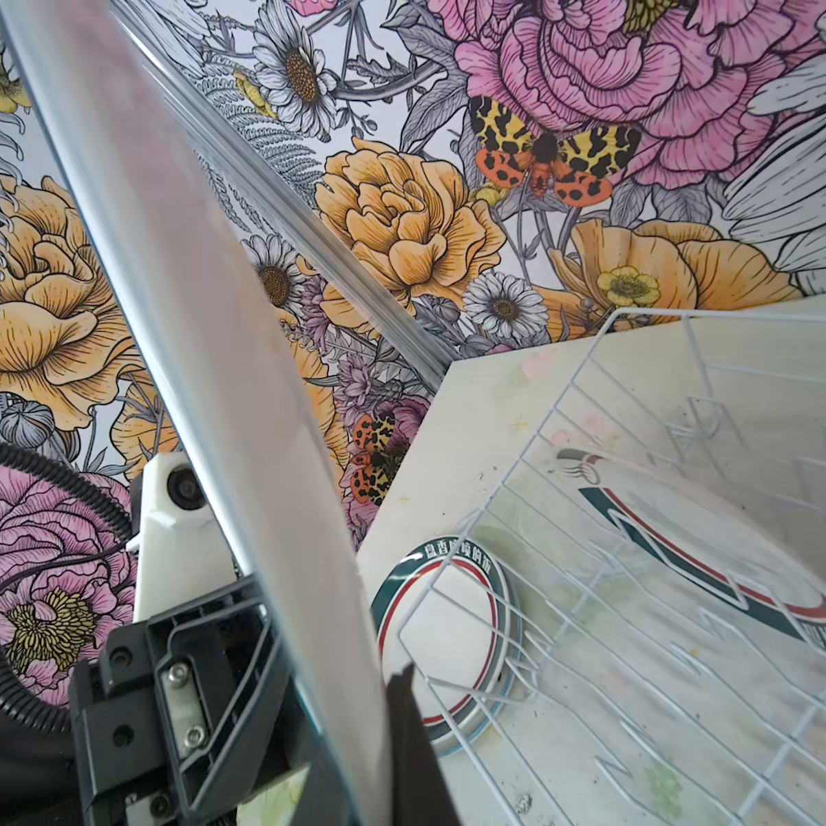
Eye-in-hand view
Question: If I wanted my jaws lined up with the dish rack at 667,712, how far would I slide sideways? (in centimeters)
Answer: 21.0 centimeters right, more or less.

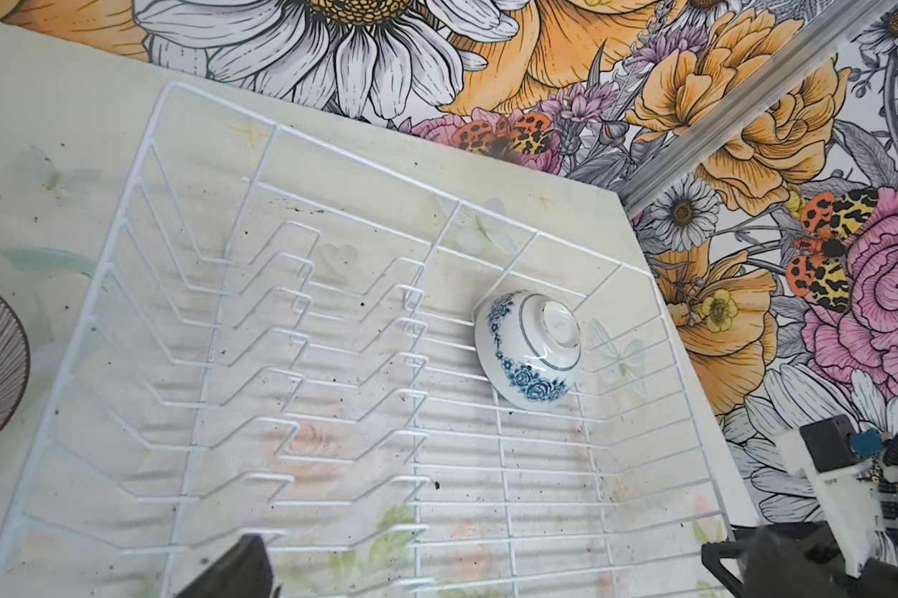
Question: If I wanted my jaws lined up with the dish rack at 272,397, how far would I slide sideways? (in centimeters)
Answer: 16.8 centimeters left, more or less.

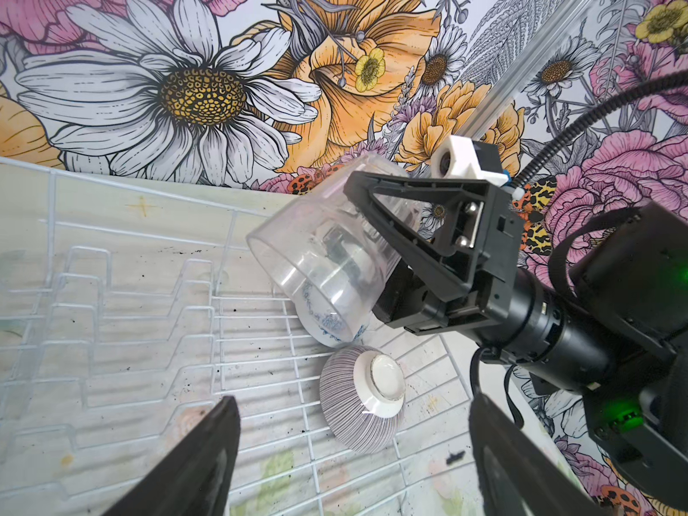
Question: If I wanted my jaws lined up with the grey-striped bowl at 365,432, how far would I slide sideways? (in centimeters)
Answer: 1.2 centimeters right, more or less.

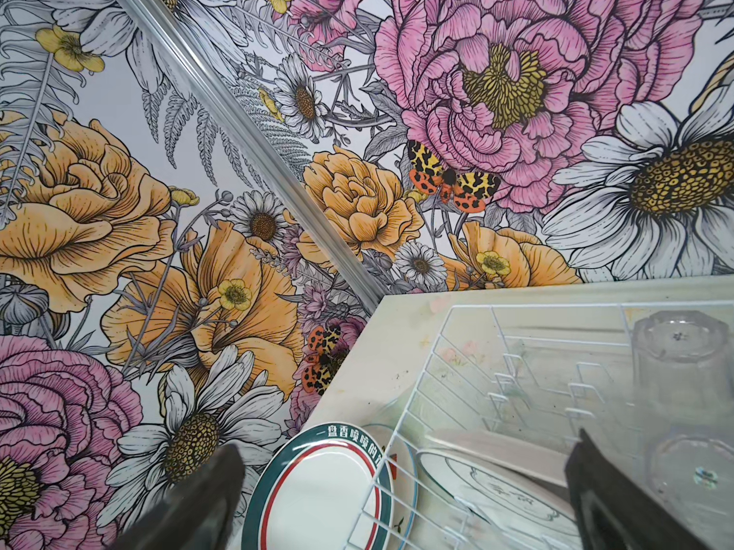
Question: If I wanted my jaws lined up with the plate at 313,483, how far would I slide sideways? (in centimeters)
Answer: 12.0 centimeters left, more or less.

